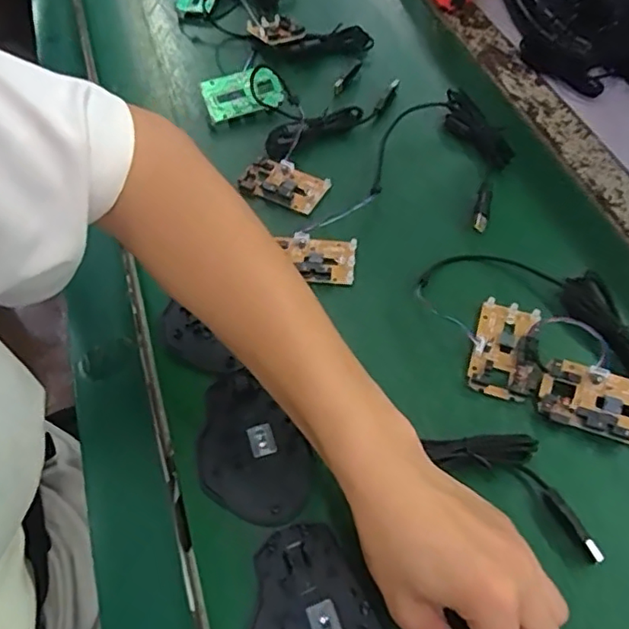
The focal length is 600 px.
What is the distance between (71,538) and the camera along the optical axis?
0.47 metres

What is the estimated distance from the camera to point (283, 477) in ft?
1.30

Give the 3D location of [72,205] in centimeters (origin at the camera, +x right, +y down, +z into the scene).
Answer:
(-12.7, -5.7, 31.4)

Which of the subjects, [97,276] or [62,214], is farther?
[97,276]

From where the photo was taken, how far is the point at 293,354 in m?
0.33

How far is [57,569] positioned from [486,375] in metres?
0.35

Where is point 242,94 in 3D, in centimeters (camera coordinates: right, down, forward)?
(-7.4, -22.6, 61.6)

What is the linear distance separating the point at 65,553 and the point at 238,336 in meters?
0.26

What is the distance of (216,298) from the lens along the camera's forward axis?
34.0 centimetres

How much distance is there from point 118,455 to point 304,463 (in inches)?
4.92

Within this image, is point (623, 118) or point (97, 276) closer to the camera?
point (97, 276)

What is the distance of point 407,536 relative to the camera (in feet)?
1.00

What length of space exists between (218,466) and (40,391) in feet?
0.42

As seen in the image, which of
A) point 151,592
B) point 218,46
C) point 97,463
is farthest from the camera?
point 218,46

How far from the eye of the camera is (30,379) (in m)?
0.39

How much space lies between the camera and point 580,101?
0.63 m

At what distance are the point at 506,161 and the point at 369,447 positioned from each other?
36.4 centimetres

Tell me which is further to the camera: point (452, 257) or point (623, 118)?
point (623, 118)

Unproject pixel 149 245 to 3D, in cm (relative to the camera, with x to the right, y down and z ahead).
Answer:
(-9.4, -3.9, 34.2)

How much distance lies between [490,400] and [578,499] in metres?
0.09

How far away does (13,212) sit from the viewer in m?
0.29

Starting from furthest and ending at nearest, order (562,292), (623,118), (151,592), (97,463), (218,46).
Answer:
(218,46) → (623,118) → (562,292) → (97,463) → (151,592)

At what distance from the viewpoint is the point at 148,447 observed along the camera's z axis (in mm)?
405
